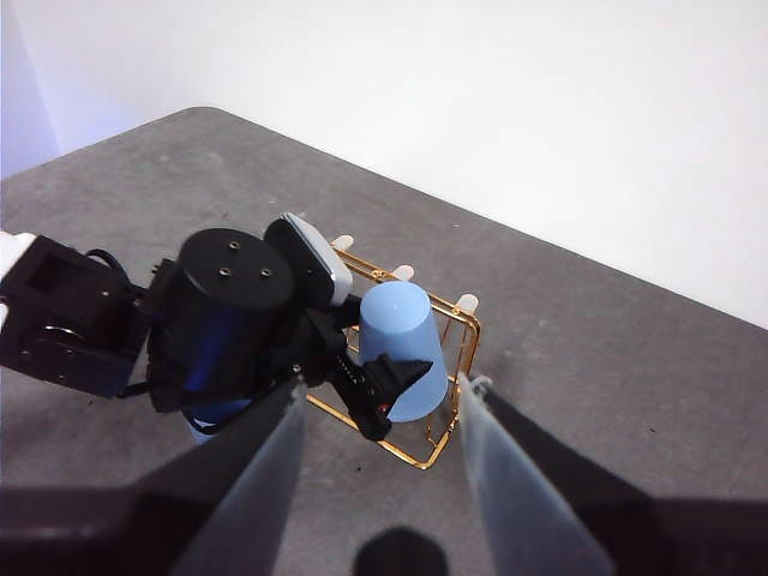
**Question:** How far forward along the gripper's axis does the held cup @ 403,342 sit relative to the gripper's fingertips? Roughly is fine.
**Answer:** 18 cm.

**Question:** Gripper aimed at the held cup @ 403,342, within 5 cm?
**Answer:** No.

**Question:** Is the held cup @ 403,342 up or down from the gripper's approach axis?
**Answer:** Down.

